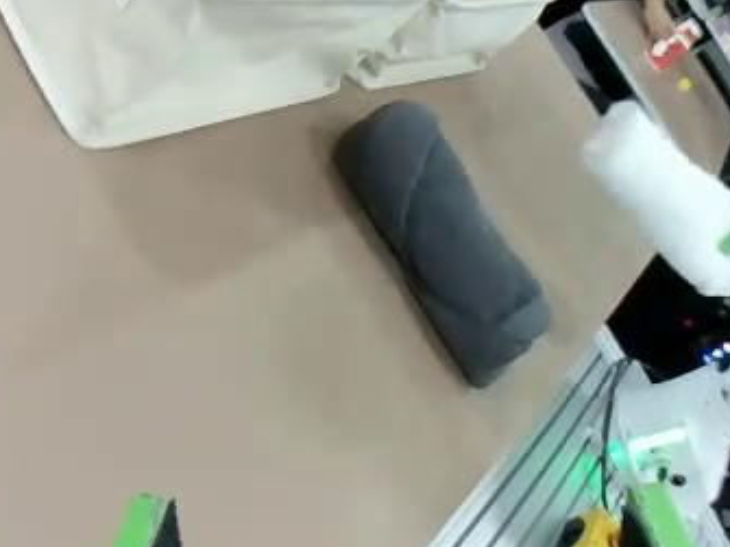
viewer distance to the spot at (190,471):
15.5 inches
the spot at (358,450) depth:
19.1 inches
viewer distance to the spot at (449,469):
21.2 inches
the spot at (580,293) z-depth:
31.7 inches
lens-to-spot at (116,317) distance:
16.1 inches
